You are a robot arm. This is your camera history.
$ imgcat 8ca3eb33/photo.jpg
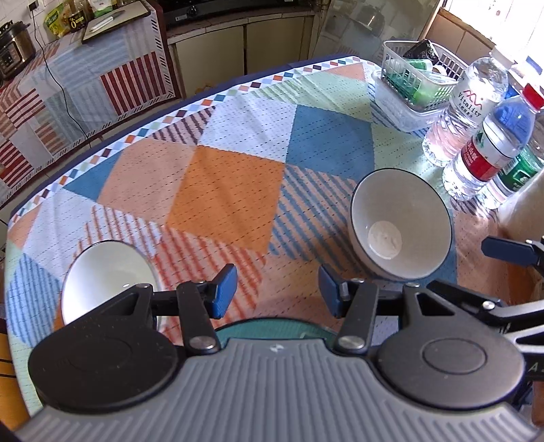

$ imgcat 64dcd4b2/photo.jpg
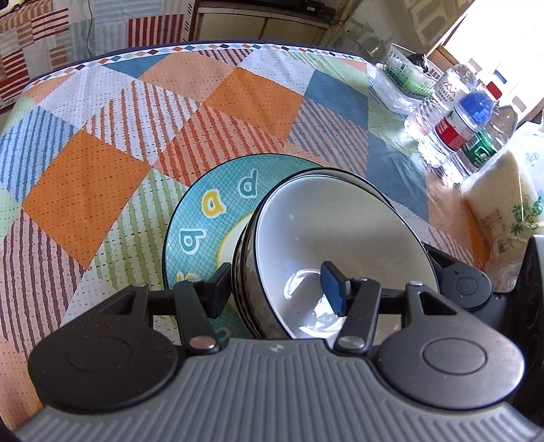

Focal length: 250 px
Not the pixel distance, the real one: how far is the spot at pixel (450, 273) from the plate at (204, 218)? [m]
The plate at (204, 218) lies at a distance from the spot at pixel (450, 273) of about 0.205 m.

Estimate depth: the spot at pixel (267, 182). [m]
The spot at pixel (267, 182) appears at a camera distance of 0.241 m.

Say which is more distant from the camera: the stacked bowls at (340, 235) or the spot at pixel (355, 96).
Checking the stacked bowls at (340, 235) against the spot at pixel (355, 96), the farther from the camera turns out to be the spot at pixel (355, 96).

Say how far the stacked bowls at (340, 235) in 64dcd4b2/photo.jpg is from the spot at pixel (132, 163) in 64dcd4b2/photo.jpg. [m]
The 3D distance between the stacked bowls at (340, 235) in 64dcd4b2/photo.jpg and the spot at pixel (132, 163) in 64dcd4b2/photo.jpg comes to 0.226 m.

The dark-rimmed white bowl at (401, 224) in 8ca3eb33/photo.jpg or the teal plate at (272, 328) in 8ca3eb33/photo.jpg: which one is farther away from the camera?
When the dark-rimmed white bowl at (401, 224) in 8ca3eb33/photo.jpg and the teal plate at (272, 328) in 8ca3eb33/photo.jpg are compared by camera distance, the farther is the dark-rimmed white bowl.

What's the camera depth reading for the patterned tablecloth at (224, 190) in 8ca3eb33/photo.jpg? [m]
Measured from the camera, the patterned tablecloth at (224, 190) in 8ca3eb33/photo.jpg is 0.304 m away.

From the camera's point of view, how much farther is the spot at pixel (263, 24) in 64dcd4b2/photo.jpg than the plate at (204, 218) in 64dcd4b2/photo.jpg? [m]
Compared with the plate at (204, 218) in 64dcd4b2/photo.jpg, the spot at pixel (263, 24) in 64dcd4b2/photo.jpg is farther from the lens by 0.829 m.

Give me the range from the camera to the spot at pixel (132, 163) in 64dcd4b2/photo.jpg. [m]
In camera coordinates, the spot at pixel (132, 163) in 64dcd4b2/photo.jpg has a depth of 0.242 m.

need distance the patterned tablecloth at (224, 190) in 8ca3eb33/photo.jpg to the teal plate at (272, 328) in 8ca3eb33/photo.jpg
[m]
From the patterned tablecloth at (224, 190) in 8ca3eb33/photo.jpg to the teal plate at (272, 328) in 8ca3eb33/photo.jpg it is 0.174 m.

